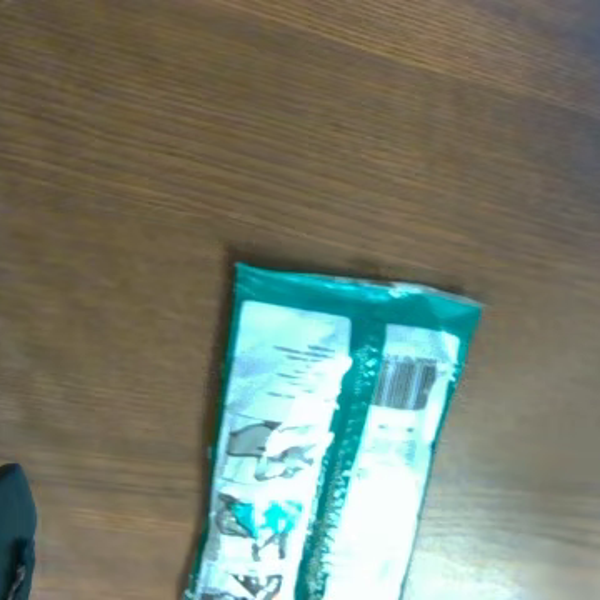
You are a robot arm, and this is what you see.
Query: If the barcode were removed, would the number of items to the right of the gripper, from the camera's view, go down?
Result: Yes
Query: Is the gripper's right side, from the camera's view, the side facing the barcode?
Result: Yes
